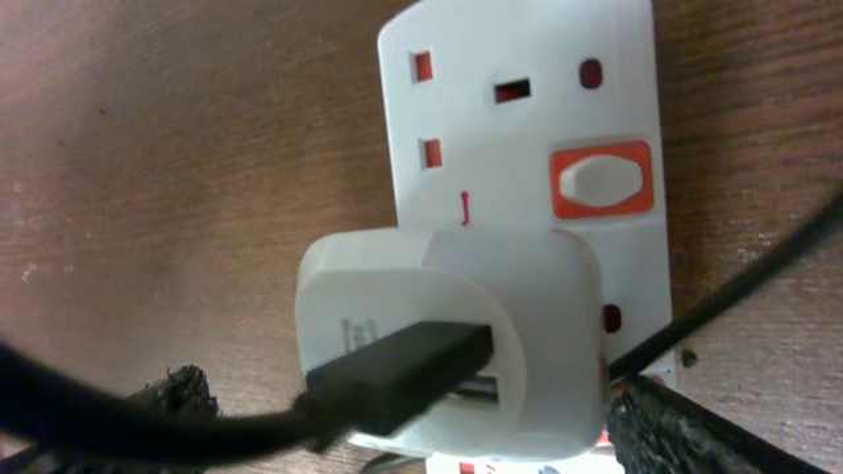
Query: what's the side-to-side gap from the fingers to the white adapter @ (x=387, y=278)
Result: 0.6 centimeters to the left.
Query: Looking through the wrist camera, do I go up or down to face the white adapter @ (x=387, y=278) head-on?
Result: Up.
